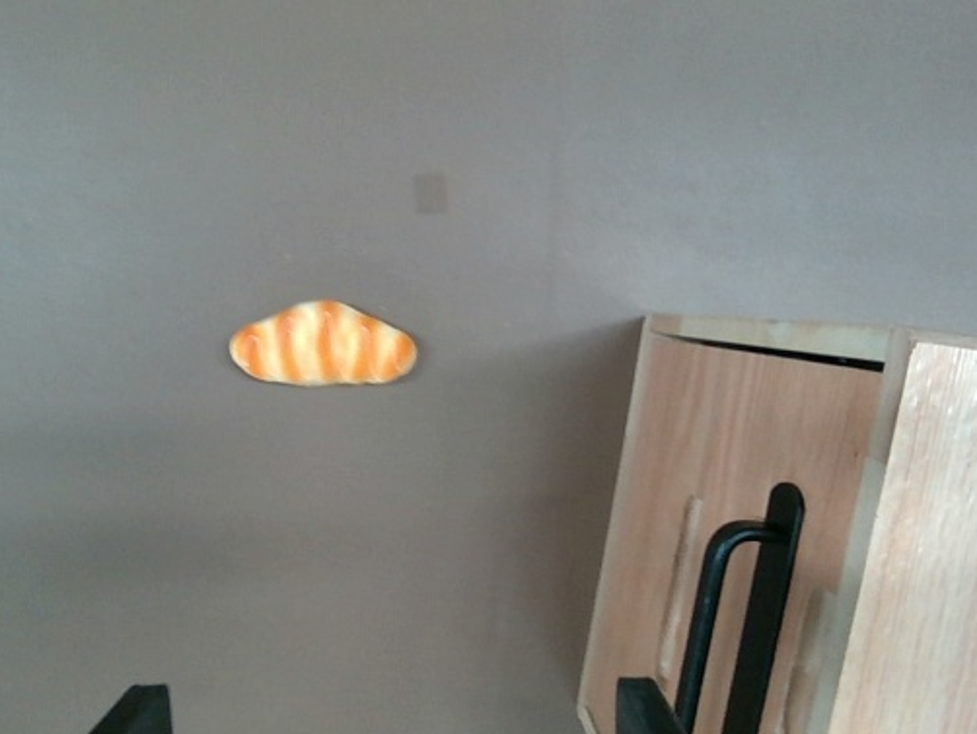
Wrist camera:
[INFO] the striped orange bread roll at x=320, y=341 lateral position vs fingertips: left 7.7 centimeters
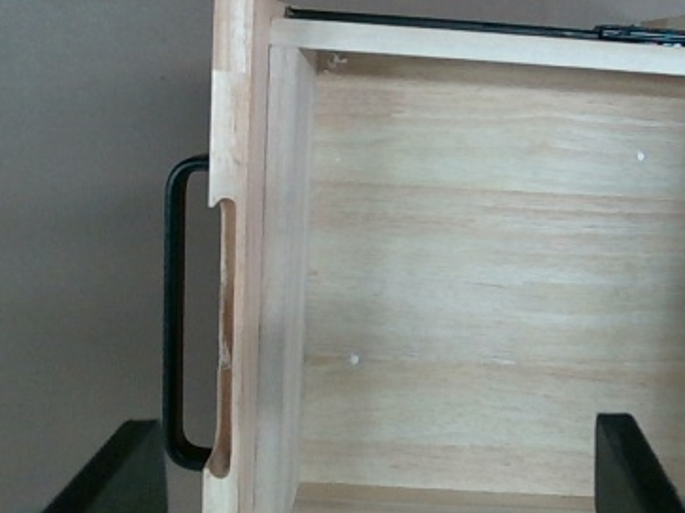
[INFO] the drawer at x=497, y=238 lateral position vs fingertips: right 5.2 centimeters
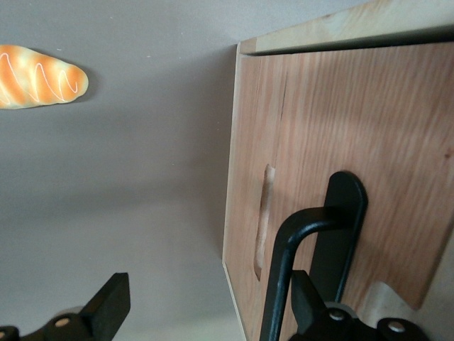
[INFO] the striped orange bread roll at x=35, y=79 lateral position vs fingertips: left 18.9 centimeters
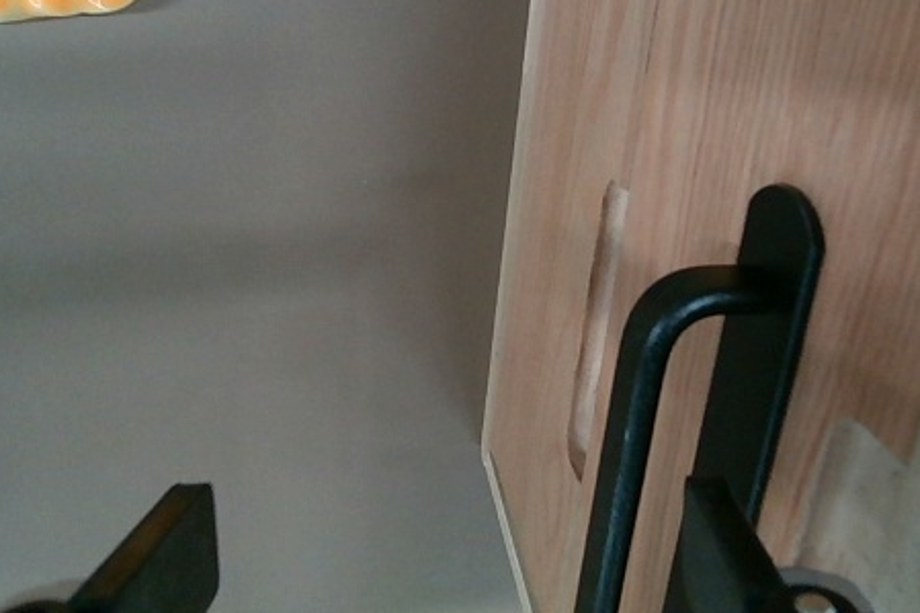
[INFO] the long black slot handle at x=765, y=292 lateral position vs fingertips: right 7.0 centimeters
